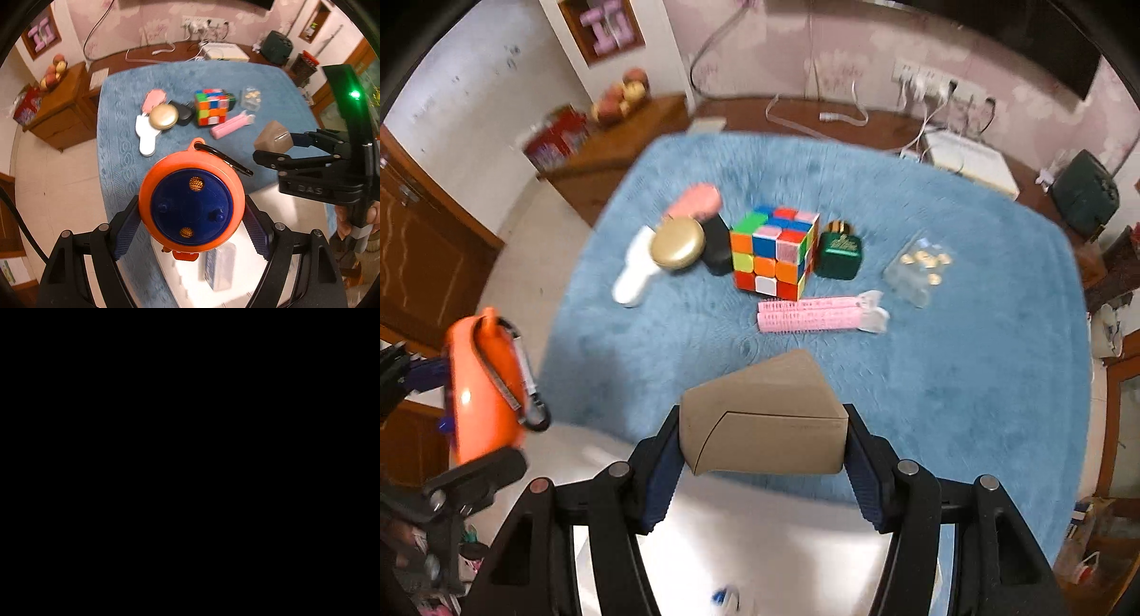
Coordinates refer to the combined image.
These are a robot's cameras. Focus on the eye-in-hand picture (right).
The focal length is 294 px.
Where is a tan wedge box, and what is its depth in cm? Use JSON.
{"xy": [765, 422], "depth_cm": 9.6}
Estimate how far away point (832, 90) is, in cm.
74.9
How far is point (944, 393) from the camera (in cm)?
21.5
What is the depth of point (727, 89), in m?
0.826
